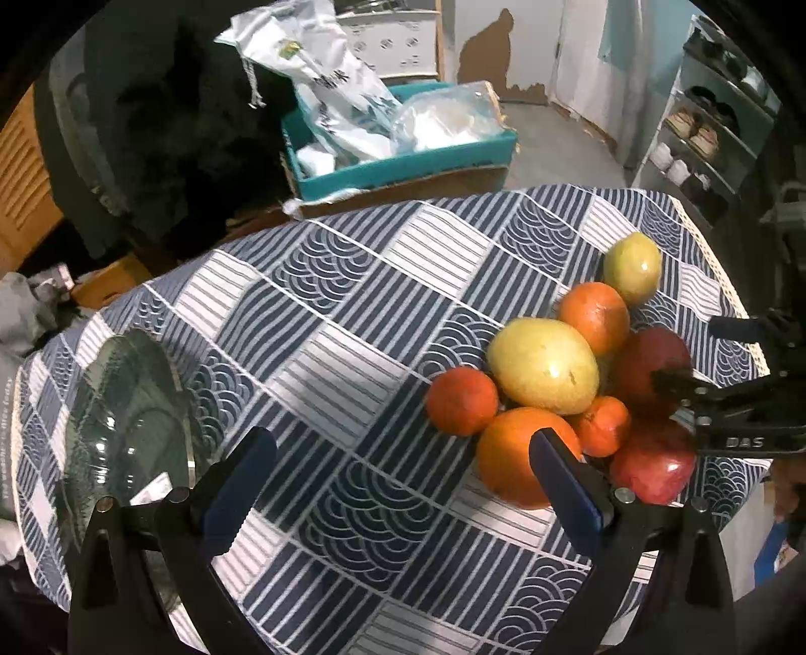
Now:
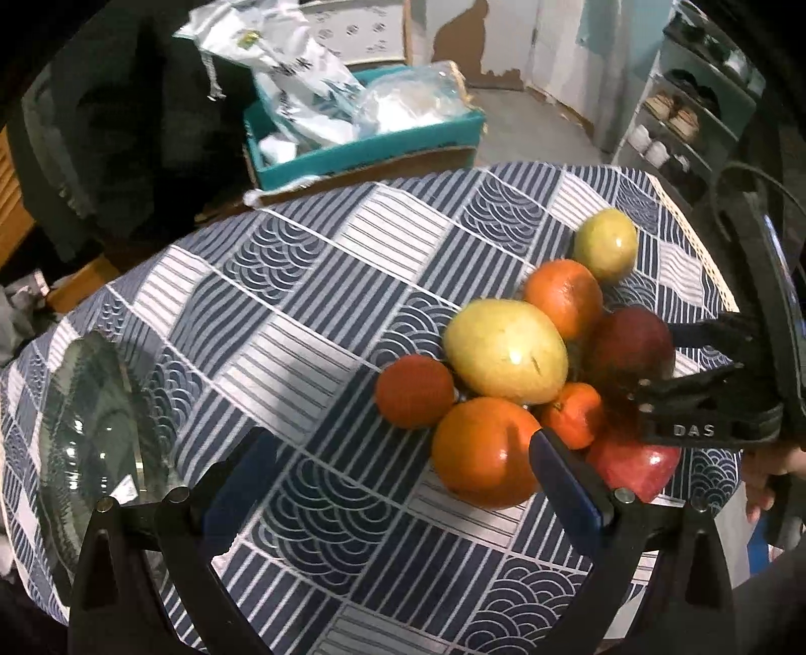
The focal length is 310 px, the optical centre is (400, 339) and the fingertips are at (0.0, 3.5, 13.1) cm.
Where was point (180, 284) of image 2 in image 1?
[227, 288]
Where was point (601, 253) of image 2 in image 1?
[628, 276]
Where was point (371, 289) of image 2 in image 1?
[418, 304]
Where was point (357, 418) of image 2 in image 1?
[405, 425]
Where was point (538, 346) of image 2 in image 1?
[574, 362]
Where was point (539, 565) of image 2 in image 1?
[565, 564]
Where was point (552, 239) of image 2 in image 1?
[583, 261]
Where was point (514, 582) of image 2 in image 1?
[542, 580]
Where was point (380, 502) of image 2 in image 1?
[424, 503]
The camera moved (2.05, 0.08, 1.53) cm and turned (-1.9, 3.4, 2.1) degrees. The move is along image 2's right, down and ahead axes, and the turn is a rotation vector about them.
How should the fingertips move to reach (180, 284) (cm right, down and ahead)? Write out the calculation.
Match in image 1: (227, 288)
Lens distortion: too large to triangulate
Depth: about 21.3 cm
Right of the camera: about -18.9 cm
Down from the camera: about -4.8 cm
From the fingertips = (right, down, depth) - fingertips = (-18.9, -4.8, 21.3) - (0.0, 3.5, 13.1) = (-18.9, -8.3, 8.2) cm
Would the fingertips close on that exact spot? no
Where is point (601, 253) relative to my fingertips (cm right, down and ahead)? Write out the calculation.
Match in image 1: (628, 276)
Lens distortion: too large to triangulate
Depth: about 20.8 cm
Right of the camera: about 16.4 cm
Down from the camera: about -7.1 cm
From the fingertips = (right, down, depth) - fingertips = (16.4, -7.1, 20.8) - (0.0, 3.5, 13.1) = (16.4, -10.6, 7.7) cm
Would the fingertips close on that exact spot? no
